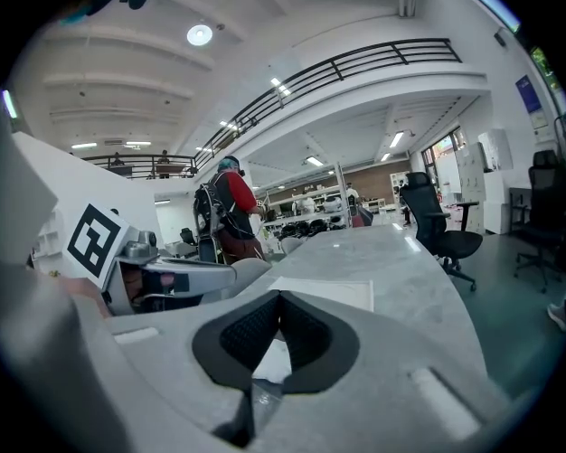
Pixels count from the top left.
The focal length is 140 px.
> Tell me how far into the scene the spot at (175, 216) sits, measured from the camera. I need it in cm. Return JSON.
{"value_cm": 451.9}
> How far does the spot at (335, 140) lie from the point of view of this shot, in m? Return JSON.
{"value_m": 3.298}
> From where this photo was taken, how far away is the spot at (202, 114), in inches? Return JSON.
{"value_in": 124.3}
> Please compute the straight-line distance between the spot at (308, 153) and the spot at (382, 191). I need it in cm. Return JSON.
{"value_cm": 311.9}
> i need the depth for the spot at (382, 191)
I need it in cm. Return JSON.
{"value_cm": 437.6}
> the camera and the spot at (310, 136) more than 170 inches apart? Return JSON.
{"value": false}
